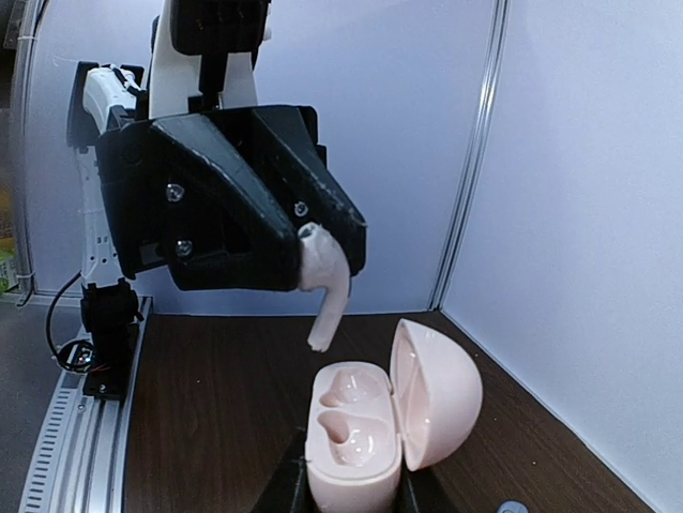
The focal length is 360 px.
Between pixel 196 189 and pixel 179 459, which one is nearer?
pixel 196 189

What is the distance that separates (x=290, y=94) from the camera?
2.153 ft

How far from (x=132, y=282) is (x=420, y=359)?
2.478ft

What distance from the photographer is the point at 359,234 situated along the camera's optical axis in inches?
3.51

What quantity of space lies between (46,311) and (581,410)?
41.29 inches

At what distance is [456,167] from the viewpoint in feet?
2.791

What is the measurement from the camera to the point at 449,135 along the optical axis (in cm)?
80.9

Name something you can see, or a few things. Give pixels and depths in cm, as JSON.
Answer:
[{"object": "open pink charging case", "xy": [358, 434], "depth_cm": 7.4}, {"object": "cream earbud", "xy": [328, 261], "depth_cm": 8.5}]

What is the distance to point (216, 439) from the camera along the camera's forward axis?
16.66 inches

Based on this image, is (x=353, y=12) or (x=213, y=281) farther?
(x=353, y=12)

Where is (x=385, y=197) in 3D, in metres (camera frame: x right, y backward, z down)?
(0.101, -0.815, -0.134)

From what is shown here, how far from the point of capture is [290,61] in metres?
0.629

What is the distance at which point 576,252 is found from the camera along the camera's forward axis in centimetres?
58.2

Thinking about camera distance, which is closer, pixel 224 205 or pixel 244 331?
pixel 224 205

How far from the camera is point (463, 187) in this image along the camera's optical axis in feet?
2.855

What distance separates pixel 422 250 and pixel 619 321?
1.690 feet

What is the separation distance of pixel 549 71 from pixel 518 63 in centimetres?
10.2

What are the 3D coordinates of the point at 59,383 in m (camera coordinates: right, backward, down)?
(-0.429, -0.413, 0.194)
